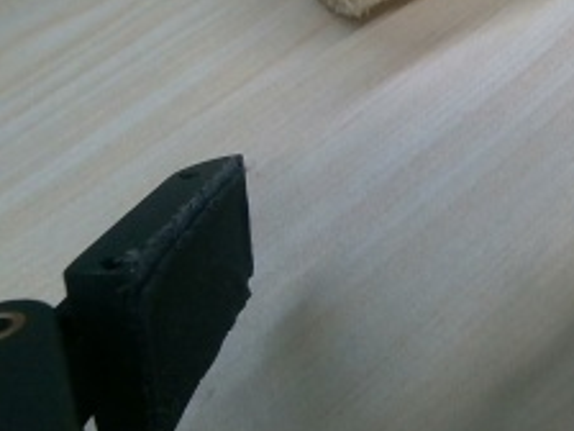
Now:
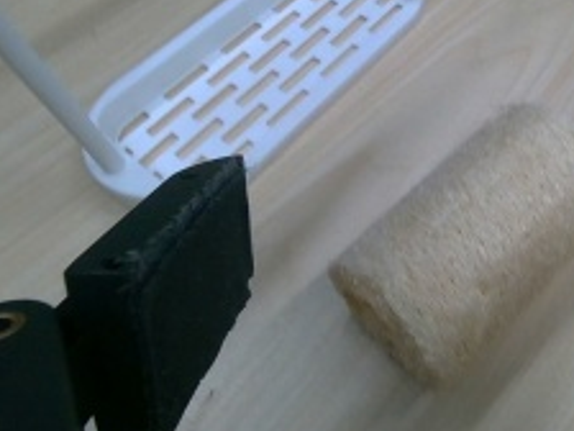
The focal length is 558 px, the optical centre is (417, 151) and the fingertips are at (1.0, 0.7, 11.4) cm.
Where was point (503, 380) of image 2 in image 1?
[440, 39]
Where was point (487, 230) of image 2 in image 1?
out of view
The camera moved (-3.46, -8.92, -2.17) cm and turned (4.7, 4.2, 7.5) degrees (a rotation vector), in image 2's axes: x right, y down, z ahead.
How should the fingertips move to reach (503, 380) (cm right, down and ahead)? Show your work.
Same point in image 1: (440, 39)
Lens distortion: small
With the camera's turn undone = (440, 39) rotated by (-4.7, -4.2, -7.5) degrees = (387, 86)
Shift in y = 86 - 380 = -294 px
Pixels from centre = 86 - 151 = -65 px
Depth = (focal length * move down - pixels from centre * move ahead) / shift = (558 * (-8.92) - (-65) * (-2.17)) / (-294) = (-4977.36 - 141.05) / (-294) = -5118.41 / (-294) = 17.4 cm
Right of the camera = (x - centre x) * depth / focal length = (503 - 417) * 17.4 / 558 = 2.7 cm
Down from the camera = (y - centre y) * depth / focal length = (380 - 151) * 17.4 / 558 = 7.1 cm
Offset = (right, down, depth) - fingertips = (2.7, 7.1, 17.4) - (1.0, 0.7, 11.4) = (1.7, 6.4, 6.0) cm
If I closed now, would that point be between the fingertips? no
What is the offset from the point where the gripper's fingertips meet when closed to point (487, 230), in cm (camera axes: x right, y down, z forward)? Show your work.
Same point in image 1: out of view, so can't triangulate
Depth by eye ≈ 14.9 cm
Right of the camera = (x - centre x) * depth / focal length = (487 - 417) * 14.9 / 558 = 1.9 cm
Down from the camera = (y - centre y) * depth / focal length = (230 - 151) * 14.9 / 558 = 2.1 cm
Offset = (right, down, depth) - fingertips = (1.9, 2.1, 14.9) - (1.0, 0.7, 11.4) = (0.9, 1.4, 3.5) cm
If I closed now, would that point be between the fingertips? no
